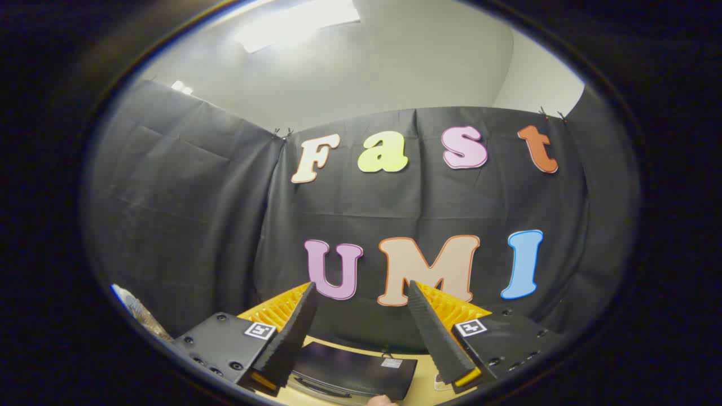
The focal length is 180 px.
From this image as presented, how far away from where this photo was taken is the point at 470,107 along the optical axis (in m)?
0.679

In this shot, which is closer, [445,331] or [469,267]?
[445,331]

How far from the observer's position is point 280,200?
0.940m

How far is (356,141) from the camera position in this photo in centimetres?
86.5

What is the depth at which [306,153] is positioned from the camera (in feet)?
3.206

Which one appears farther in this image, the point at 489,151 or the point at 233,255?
the point at 233,255

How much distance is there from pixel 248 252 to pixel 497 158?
4.218ft

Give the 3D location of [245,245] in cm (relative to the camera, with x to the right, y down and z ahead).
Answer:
(-63.9, 21.4, 81.5)

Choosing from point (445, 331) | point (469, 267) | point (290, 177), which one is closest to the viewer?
point (445, 331)

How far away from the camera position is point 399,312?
60.2 centimetres

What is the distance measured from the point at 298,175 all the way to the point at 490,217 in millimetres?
937

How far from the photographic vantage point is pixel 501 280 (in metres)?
0.477

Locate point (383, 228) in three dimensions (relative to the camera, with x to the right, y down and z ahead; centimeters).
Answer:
(6.7, 7.9, 68.8)

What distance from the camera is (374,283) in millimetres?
660

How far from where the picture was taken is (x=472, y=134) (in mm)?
645

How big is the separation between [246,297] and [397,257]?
2.859ft

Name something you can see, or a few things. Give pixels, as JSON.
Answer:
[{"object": "bright lamp", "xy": [293, 25]}, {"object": "dark glossy panel", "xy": [352, 369]}, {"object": "pale wall", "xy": [406, 62]}, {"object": "light wooden table", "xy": [423, 389]}]

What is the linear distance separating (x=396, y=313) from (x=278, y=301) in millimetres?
660
